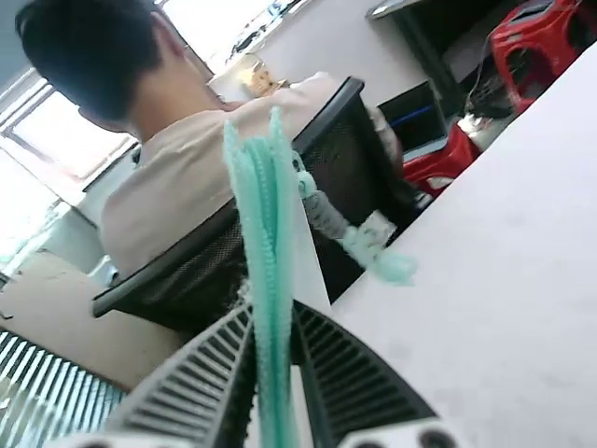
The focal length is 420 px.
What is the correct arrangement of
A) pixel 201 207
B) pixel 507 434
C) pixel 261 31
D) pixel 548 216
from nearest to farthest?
pixel 507 434 < pixel 548 216 < pixel 201 207 < pixel 261 31

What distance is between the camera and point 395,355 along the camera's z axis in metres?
0.389

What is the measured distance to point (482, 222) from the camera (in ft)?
1.430

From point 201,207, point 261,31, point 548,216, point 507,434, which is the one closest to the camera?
point 507,434

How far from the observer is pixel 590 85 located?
1.589 feet

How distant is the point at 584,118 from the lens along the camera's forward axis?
1.478ft

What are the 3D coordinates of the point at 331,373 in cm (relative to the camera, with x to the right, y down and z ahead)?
(0.8, 3.3, 9.6)

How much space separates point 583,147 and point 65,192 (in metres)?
2.272

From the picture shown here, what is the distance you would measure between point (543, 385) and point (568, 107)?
344 mm

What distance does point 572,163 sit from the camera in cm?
41.2

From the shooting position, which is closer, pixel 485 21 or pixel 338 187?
pixel 338 187

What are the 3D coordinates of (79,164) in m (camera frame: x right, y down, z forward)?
(-1.138, -0.322, 2.206)

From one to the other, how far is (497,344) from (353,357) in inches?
10.82

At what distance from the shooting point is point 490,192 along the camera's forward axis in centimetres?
46.2

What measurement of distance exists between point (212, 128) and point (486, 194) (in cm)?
34.8

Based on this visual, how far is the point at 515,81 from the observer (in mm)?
1917

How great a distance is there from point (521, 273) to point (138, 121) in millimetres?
532

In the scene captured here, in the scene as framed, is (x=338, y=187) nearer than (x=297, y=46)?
Yes

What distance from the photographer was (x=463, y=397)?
1.038 ft

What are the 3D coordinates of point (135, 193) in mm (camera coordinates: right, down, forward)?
(-230, -47, 600)

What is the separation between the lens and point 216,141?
0.549 metres

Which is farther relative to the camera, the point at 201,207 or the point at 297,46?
the point at 297,46

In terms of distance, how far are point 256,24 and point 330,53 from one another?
0.422 metres
